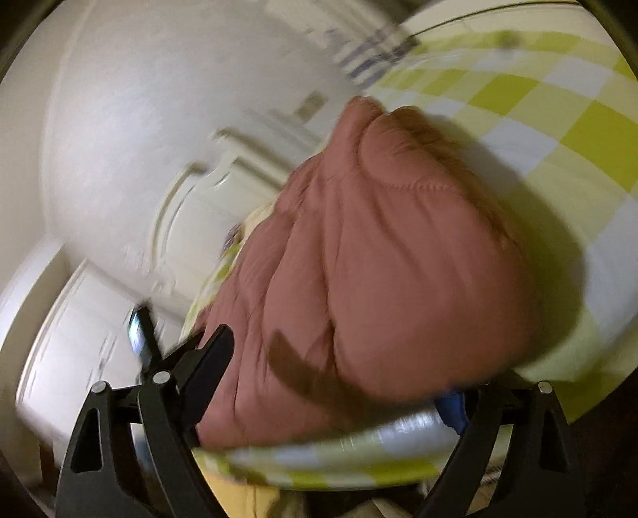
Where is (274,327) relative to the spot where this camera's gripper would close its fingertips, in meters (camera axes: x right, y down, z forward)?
(-0.027, 0.000, 0.009)

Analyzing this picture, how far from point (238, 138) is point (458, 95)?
1265 millimetres

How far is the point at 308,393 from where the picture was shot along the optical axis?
104mm

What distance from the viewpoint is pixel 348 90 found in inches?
40.30

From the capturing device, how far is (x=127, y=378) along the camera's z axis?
5.525 feet

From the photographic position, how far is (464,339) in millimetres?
64

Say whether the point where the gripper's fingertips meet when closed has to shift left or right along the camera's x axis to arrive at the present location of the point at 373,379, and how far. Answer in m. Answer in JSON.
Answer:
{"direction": "right", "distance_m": 0.020}

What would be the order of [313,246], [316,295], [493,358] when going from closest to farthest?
[493,358] < [316,295] < [313,246]

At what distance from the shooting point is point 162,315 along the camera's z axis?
2256 mm

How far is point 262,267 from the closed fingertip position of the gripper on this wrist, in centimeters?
8.8

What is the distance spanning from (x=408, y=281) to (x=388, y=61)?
0.834 meters

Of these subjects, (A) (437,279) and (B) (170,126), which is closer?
(A) (437,279)

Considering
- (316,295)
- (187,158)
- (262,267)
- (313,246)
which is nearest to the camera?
(316,295)

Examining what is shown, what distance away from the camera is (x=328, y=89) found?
1027 millimetres

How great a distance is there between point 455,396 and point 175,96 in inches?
63.21

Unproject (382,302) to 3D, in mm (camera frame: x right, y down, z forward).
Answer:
(24, 15, 91)

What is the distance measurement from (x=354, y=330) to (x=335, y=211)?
6.9 cm

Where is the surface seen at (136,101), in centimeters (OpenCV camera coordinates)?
(-112.5, -99.8, 94.4)

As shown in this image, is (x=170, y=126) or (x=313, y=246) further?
(x=170, y=126)

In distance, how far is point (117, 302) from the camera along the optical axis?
197.8cm

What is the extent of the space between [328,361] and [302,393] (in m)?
0.023

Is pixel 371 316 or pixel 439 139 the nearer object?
pixel 371 316

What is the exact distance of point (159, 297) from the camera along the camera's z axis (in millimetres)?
2126

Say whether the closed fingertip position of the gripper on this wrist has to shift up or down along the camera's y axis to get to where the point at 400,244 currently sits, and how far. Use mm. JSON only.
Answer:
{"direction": "up", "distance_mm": 44}

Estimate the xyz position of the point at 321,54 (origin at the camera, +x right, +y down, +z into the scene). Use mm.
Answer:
(10, -1034, 891)

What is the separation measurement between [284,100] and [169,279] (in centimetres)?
173.9

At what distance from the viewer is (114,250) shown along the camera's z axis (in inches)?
67.93
